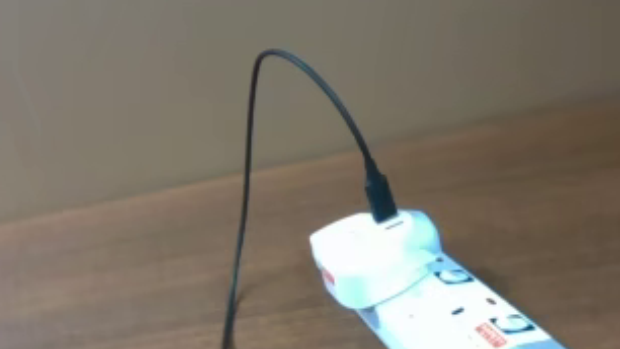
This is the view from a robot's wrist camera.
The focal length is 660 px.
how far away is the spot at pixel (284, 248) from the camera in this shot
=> ~506 millimetres.
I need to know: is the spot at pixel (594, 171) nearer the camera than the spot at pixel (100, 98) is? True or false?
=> True.
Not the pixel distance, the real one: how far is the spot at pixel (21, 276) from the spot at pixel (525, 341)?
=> ~432 millimetres.
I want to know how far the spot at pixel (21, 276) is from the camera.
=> ~568 millimetres.
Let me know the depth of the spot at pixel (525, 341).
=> ~323 millimetres.
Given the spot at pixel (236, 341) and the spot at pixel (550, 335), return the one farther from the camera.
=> The spot at pixel (236, 341).
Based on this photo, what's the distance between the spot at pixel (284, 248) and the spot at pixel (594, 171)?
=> ~245 millimetres.
